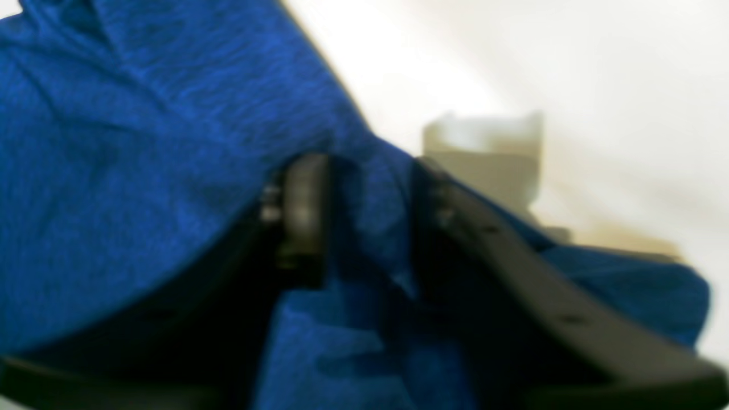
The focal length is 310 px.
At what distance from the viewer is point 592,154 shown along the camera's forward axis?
0.354 ft

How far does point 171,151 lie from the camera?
0.125m

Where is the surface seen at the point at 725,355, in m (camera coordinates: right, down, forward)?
(0.144, 0.060, 0.121)

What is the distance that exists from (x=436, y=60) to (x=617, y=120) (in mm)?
63

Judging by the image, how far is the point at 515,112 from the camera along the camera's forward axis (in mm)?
109

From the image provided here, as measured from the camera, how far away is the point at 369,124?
11.1cm

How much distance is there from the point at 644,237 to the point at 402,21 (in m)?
0.115

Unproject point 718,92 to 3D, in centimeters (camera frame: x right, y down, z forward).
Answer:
(11.0, -3.5, 9.5)

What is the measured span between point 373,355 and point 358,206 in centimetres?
6.4

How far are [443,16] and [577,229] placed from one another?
0.090m

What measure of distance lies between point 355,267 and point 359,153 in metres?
0.044

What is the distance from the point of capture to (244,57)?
4.31 inches

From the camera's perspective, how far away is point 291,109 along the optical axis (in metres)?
0.111

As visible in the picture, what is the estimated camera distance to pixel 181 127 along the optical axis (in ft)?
0.401

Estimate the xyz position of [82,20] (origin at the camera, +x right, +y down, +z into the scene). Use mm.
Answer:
(-104, -68, 112)

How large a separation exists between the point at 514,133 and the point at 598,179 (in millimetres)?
34

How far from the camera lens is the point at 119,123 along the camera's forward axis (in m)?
0.123

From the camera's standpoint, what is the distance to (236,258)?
72 millimetres
